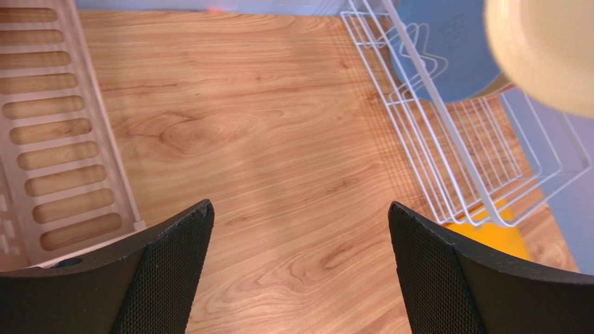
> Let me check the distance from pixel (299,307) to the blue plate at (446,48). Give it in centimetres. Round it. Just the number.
41
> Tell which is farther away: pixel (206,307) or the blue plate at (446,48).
blue plate at (446,48)
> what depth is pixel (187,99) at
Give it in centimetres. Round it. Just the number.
34
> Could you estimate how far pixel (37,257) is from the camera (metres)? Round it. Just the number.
0.24
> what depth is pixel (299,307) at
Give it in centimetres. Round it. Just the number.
33
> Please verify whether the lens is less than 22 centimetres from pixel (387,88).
no
